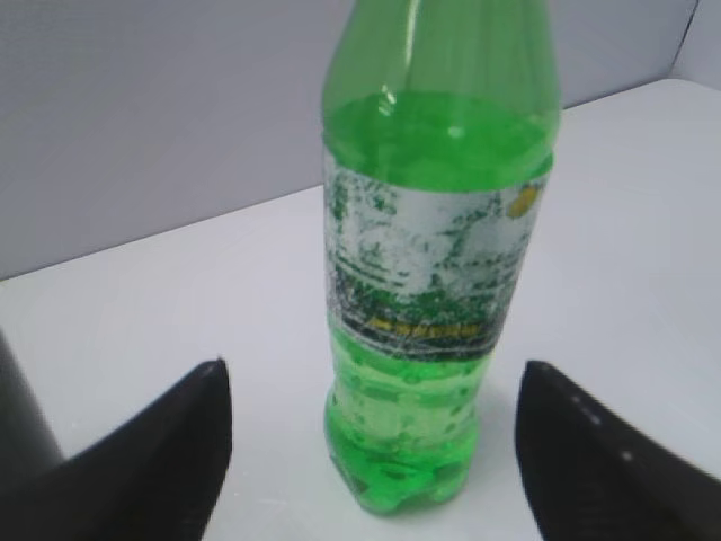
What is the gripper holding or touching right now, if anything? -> The gripper does not appear to be holding or touching anything.
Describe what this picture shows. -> A green plastic bottle with a worn label stands upright on a white surface, with dark, blurry gripper fingers in the foreground.
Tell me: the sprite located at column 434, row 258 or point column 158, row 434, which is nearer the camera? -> point column 158, row 434
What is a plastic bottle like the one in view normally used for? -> Holding a drink
